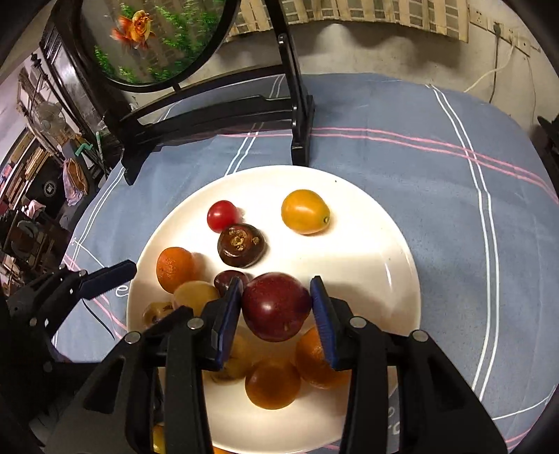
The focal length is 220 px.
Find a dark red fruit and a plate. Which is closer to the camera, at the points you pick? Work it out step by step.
Dark red fruit: pixel (276, 303), depth ≈ 10.0 cm
Plate: pixel (363, 261), depth ≈ 15.8 cm
Comparison: 10.0 < 15.8
Answer: dark red fruit
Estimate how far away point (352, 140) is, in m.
0.234
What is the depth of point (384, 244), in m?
0.149
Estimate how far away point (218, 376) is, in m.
0.120
